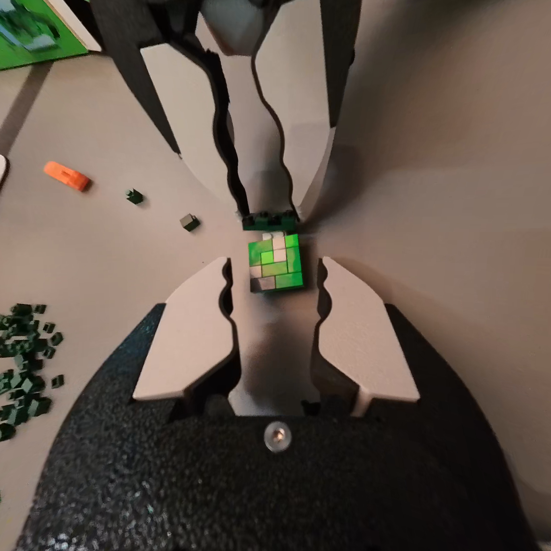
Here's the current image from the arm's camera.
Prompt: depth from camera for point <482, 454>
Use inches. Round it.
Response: 2in

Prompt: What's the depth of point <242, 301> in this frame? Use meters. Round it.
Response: 0.16m

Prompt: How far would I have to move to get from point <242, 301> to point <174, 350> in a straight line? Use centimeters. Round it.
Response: 8cm

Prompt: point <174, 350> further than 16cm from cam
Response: nope

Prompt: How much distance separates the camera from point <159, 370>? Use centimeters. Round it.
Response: 7cm

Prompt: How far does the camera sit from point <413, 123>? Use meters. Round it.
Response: 0.15m

